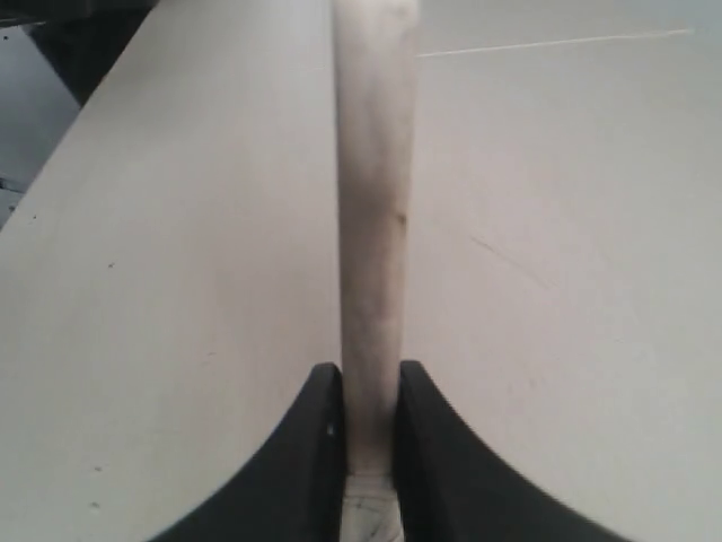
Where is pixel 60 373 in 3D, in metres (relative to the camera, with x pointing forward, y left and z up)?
(0.312, 0.166, -0.069)

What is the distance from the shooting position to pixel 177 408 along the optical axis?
0.289 meters

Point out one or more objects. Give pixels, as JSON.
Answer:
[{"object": "handle", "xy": [372, 226]}]

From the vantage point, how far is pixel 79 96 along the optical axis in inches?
46.39

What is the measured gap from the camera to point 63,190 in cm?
46.5

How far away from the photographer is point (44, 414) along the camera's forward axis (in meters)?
0.291

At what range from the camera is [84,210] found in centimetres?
43.9

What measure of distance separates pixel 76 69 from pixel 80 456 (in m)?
1.074

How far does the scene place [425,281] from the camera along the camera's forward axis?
35.1cm

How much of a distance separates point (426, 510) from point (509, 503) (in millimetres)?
12

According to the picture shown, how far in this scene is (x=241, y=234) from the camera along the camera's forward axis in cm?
40.3

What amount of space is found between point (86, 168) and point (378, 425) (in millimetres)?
471

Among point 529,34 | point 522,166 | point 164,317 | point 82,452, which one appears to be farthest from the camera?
point 529,34

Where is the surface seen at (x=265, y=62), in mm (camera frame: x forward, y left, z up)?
(669, 112, 224)

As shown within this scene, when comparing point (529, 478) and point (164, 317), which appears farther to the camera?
point (164, 317)

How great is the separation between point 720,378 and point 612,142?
24.4 cm

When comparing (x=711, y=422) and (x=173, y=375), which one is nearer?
(x=711, y=422)

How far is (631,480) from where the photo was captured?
246 millimetres
